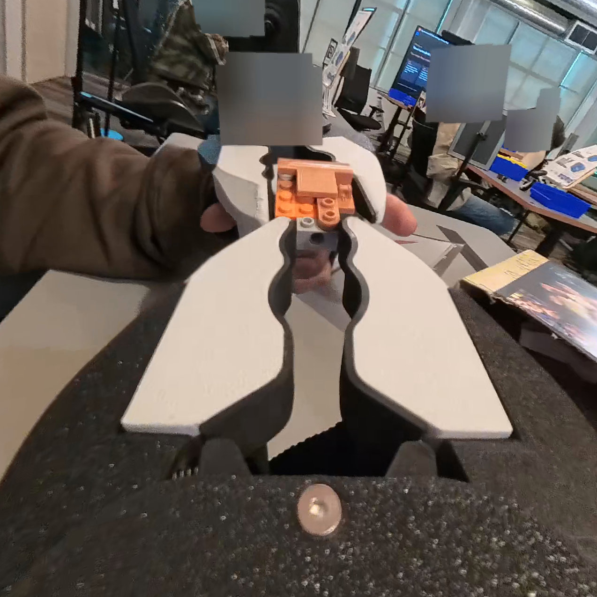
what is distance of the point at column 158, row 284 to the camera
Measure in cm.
35.4 centimetres

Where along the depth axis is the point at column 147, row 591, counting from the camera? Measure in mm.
49 millimetres

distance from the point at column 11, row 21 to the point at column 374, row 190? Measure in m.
3.553 metres

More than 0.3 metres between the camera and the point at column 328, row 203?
no

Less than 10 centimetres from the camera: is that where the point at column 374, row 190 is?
no

